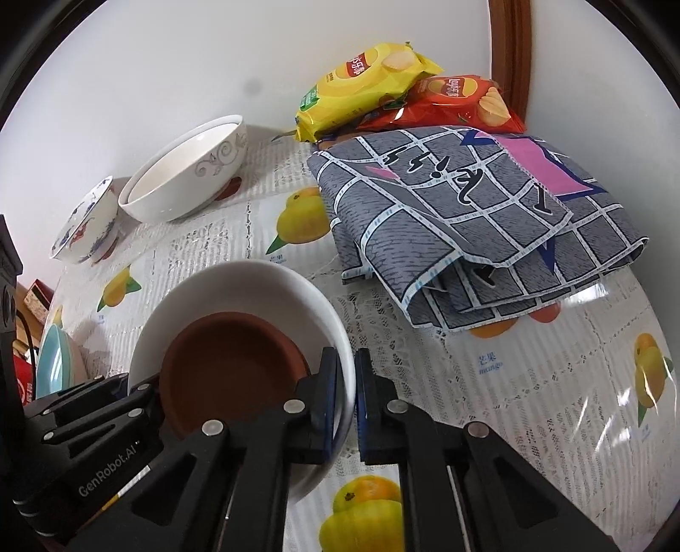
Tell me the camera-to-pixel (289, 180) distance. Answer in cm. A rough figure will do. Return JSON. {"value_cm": 27}
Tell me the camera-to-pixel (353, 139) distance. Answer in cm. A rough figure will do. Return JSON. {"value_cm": 21}
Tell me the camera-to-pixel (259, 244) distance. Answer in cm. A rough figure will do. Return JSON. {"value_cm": 22}
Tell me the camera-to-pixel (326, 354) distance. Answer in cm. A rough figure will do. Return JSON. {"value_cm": 10}
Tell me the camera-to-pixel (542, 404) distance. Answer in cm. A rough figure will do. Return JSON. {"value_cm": 11}
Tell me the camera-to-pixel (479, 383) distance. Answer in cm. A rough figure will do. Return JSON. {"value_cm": 13}
